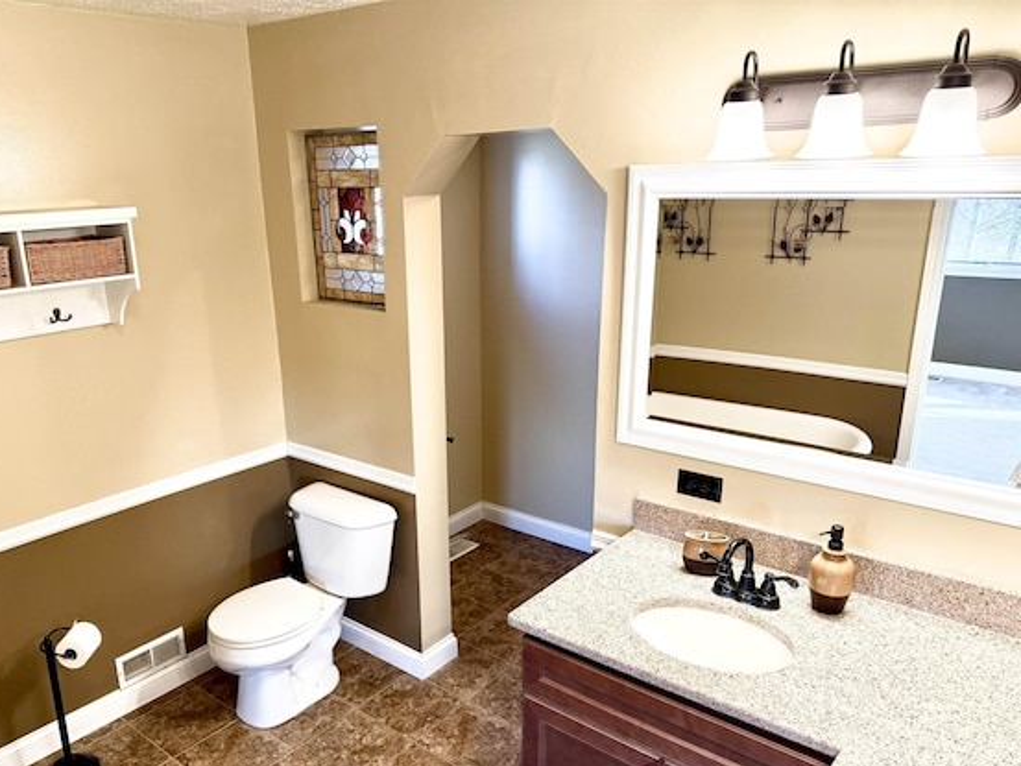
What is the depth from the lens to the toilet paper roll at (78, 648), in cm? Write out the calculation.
Edges: (94, 624), (61, 665)
Actual size parallel to the image plane ≈ 18.1 cm
Size in the image = √((94 − 61)² + (665 − 624)²) = 53 px
Focal length ≈ 810 px
Distance from the camera = focal length × actual size / size in the image = 810 × 18.1 / 53 = 276.6 cm
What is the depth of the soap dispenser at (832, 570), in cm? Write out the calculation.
Edges: (834, 524), (834, 616)
Actual size parallel to the image plane ≈ 23.1 cm
Size in the image = 616 − 524 = 92 px
Distance from the camera = focal length × actual size / size in the image = 810 × 23.1 / 92 = 203.4 cm
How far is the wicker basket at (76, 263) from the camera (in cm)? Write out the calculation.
Edges: (27, 264), (127, 253)
Actual size parallel to the image plane ≈ 31.9 cm
Size in the image = √((127 − 27)² + (264 − 253)²) = 101 px
Distance from the camera = focal length × actual size / size in the image = 810 × 31.9 / 101 = 255.8 cm
